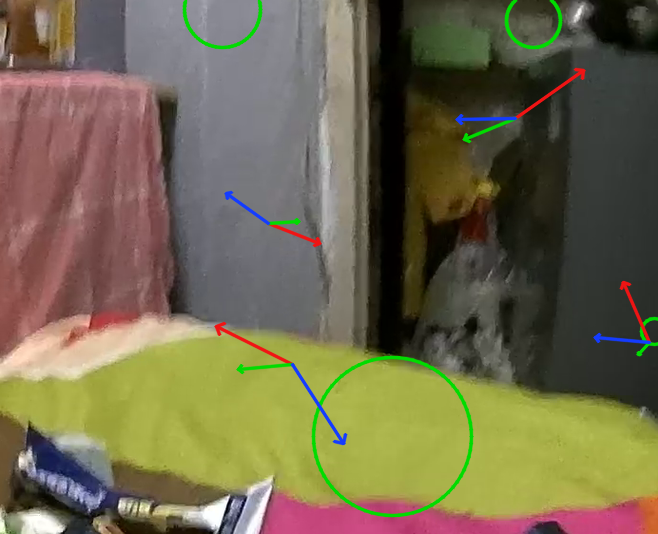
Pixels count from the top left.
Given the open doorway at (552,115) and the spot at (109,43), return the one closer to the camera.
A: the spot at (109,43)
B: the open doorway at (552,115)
A

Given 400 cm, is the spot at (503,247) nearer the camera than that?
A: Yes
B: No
A

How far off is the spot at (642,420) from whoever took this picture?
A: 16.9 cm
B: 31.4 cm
B

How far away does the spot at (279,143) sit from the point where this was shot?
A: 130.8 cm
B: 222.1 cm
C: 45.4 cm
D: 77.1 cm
D

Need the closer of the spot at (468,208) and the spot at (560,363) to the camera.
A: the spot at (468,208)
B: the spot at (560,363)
B

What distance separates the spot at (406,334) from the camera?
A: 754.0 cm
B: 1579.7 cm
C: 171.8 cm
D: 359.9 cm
C

